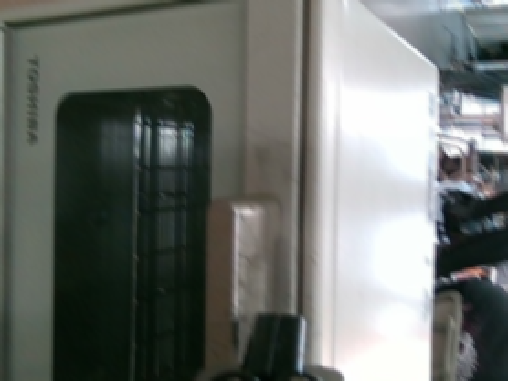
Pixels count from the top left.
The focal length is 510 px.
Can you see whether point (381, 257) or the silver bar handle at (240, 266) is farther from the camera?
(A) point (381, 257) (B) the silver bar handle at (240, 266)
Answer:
(A)
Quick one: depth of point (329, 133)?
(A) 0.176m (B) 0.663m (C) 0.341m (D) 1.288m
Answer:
(A)
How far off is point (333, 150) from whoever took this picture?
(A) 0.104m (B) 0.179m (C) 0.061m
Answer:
(B)
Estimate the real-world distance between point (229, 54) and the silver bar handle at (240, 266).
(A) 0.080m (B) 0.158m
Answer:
(A)
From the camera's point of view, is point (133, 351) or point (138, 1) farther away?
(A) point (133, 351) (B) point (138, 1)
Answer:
(A)
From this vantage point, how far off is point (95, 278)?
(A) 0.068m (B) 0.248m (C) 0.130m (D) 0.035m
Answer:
(B)
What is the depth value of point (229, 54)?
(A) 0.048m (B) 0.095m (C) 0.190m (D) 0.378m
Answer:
(C)
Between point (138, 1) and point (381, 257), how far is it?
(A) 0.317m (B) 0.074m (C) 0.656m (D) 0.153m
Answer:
(D)
